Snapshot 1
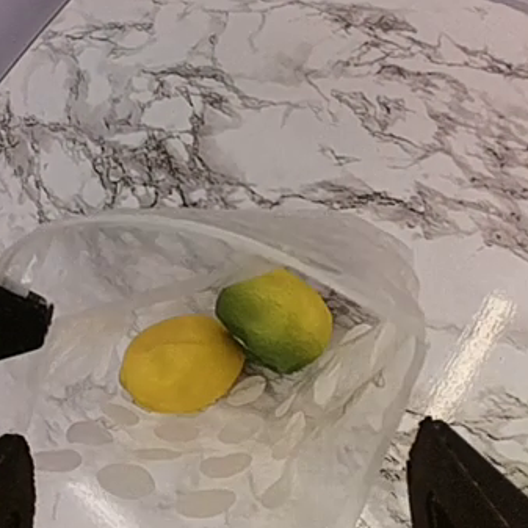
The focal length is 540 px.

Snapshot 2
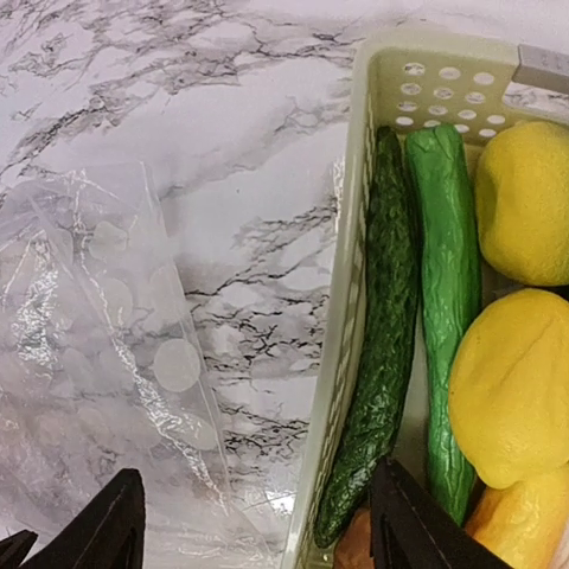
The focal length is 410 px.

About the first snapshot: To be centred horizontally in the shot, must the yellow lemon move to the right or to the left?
right
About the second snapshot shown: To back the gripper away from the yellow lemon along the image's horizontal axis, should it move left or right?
left
